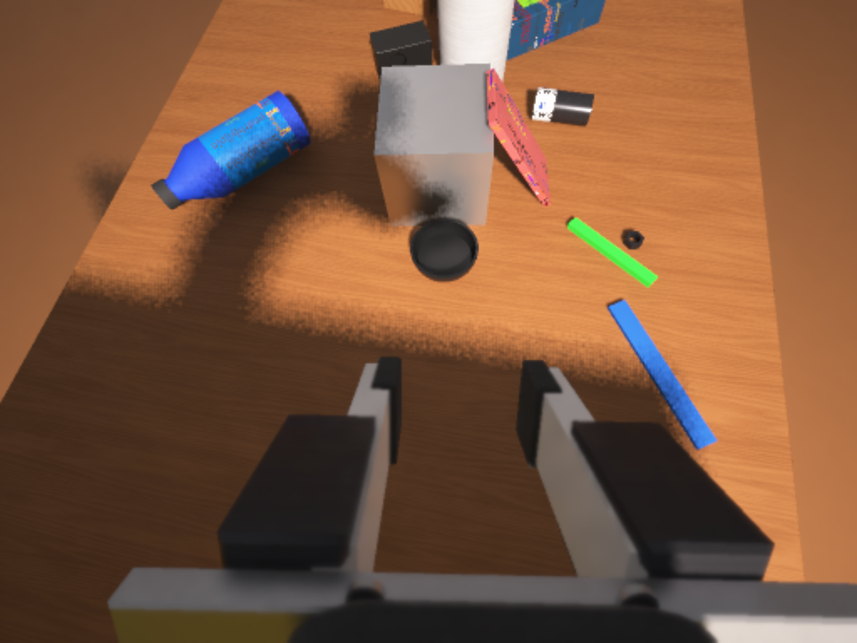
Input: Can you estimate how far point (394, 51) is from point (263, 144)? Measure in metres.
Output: about 0.187 meters
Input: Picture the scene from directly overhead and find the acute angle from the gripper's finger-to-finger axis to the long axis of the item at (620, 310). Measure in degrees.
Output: about 66°
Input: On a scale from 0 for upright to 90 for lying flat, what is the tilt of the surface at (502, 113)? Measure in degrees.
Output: about 33°
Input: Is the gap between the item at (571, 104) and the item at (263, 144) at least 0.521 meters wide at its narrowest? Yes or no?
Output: no
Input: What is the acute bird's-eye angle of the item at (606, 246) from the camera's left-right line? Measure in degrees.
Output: about 46°
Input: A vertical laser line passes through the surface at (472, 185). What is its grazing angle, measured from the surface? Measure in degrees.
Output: about 0°
